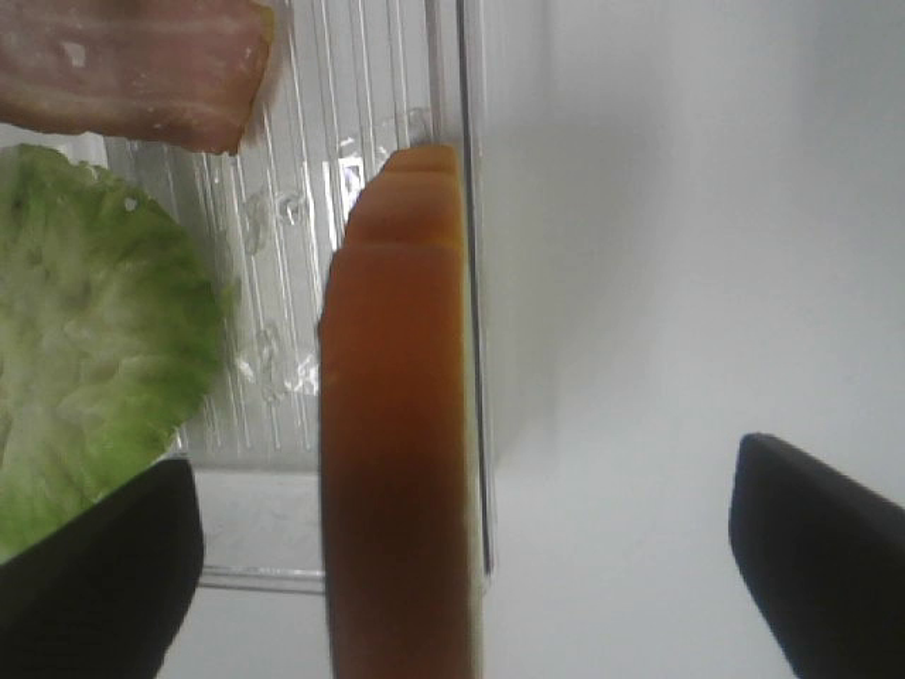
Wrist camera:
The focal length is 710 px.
What's the depth to the bacon in inches? 8.3 inches from the camera.
Along the gripper frame's vertical axis, how far is the bacon from where the gripper points in inches? That's 2.5 inches up, gripper frame.
Horizontally speaking, is the bacon right of the tool tip? Reply YES or NO. NO
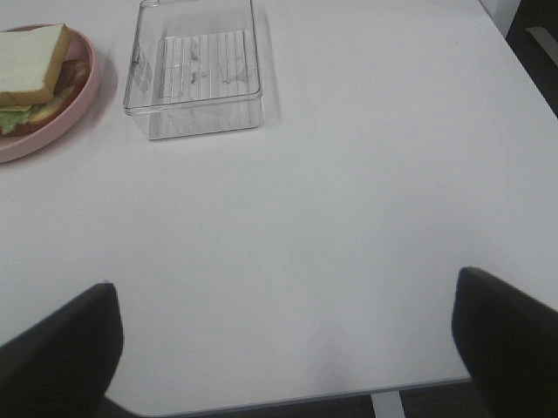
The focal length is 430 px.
What's the depth to the plate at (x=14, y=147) in inches? 16.5 inches from the camera.
Horizontally speaking, is the plate right of the tool tip? Reply YES or NO. NO
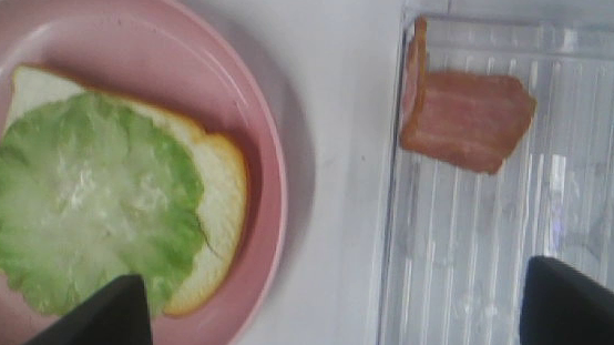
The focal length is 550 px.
What's the depth to the plate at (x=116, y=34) in inches? 11.3 inches from the camera.
Horizontally speaking, is the bacon right of the tool tip? Reply YES or NO. YES
